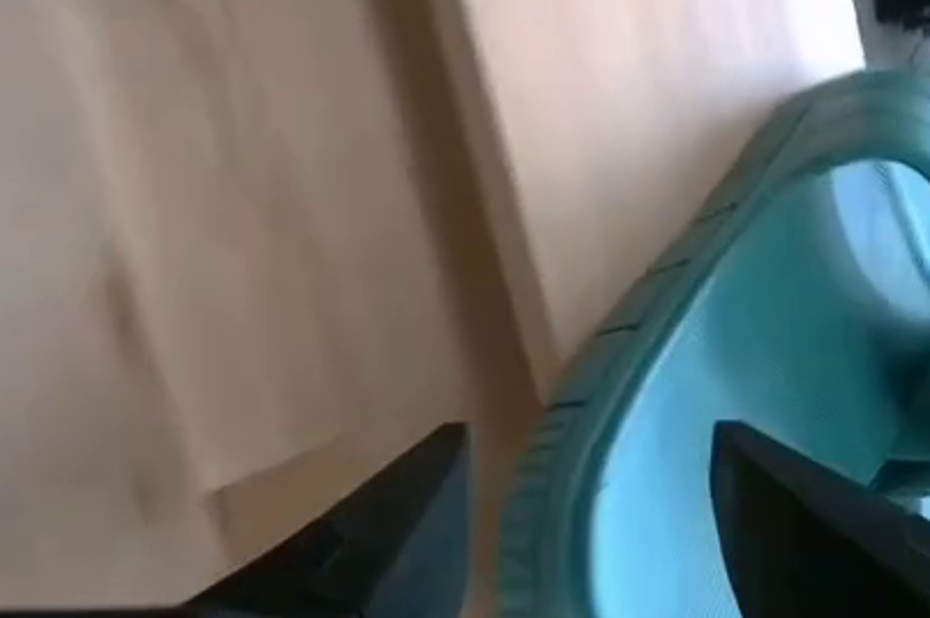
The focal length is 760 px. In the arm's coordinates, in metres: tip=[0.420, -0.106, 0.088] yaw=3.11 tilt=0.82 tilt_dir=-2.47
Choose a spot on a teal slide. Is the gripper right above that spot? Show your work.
Teal slide: pixel (820, 303)
Where the gripper would land: (321, 438)
Error right in the picture ~ 0.128 m
Error up in the picture ~ 0.040 m
Picture right, in the arm's axes = (cos(yaw), sin(yaw)) = (cos(3.11), sin(3.11)) = (-1.000, 0.032)
Picture up, in the arm's axes = (-sin(yaw), cos(yaw)) = (-0.032, -1.000)
Move = error right * picture right + error up * picture up = 0.128 * (-1.000, 0.032) + 0.040 * (-0.032, -1.000) = (-0.129, -0.036) m
New position = tip + move = (0.420, -0.106) + (-0.129, -0.036) = (0.291, -0.142) m
Distance to move = sqrt((-0.129)**2 + (-0.036)**2) = 0.134 m
Lined up (within 0.02 m)? 0.134 >= 0.02, so no
